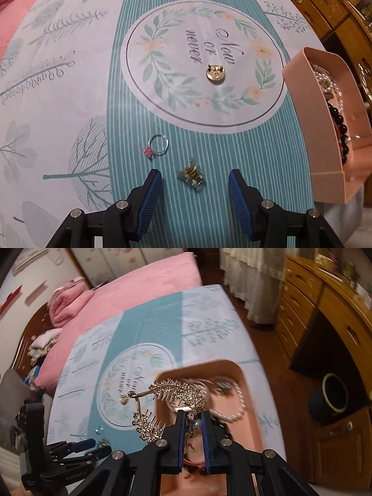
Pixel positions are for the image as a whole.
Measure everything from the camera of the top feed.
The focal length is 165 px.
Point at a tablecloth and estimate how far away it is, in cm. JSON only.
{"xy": [66, 93], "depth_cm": 13.6}
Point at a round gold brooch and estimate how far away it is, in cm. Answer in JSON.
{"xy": [215, 74], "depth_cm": 16.2}
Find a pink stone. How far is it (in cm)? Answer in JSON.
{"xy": [157, 146], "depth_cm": 13.9}
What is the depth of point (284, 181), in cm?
14.9
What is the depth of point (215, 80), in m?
0.163
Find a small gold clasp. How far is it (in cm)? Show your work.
Location: (191, 175)
Edges: (185, 183), (199, 168)
Size in pixels = √((199 - 185)² + (183 - 168)²) = 21 px
Physical size ≈ 1.7 cm
Distance = focal length · physical size / size in pixels = 165 · 1.7 / 21 = 13.4 cm
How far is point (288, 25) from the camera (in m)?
0.221
